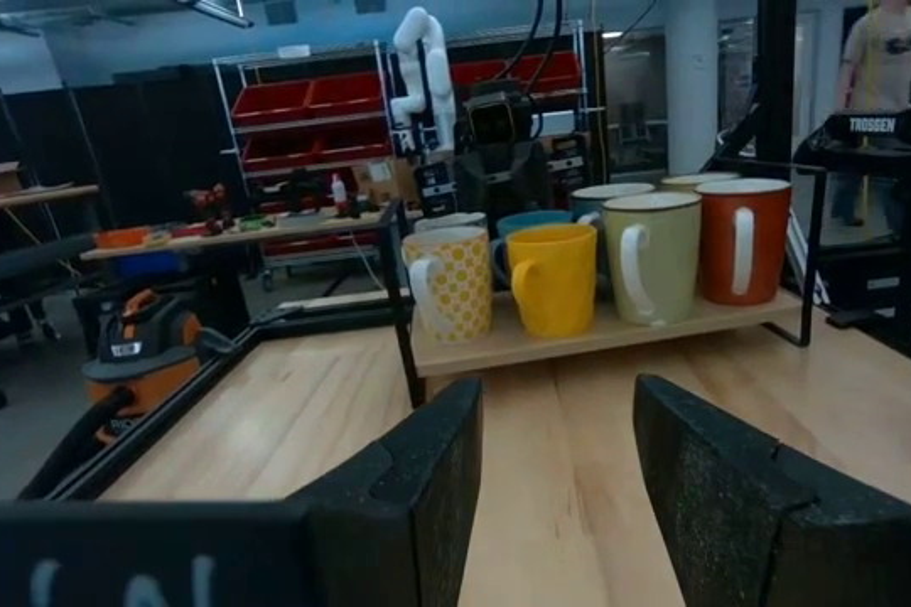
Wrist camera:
[INFO] lateral correction for the patterned cream mug at column 444, row 253: Left: 8 cm
[INFO] jaw tips to the yellow mug at column 550, row 250 forward along the gripper's axis: 40 cm
[INFO] distance camera to the patterned cream mug at column 444, row 253: 52 cm
